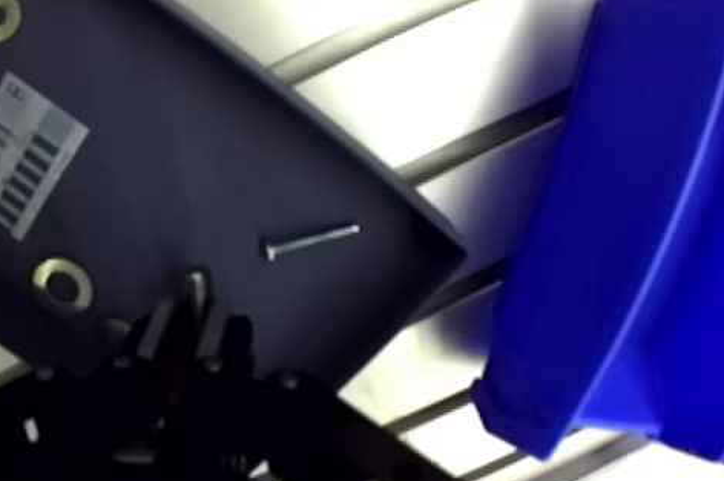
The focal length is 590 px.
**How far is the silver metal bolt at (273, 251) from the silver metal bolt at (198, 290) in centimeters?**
2.9 cm.

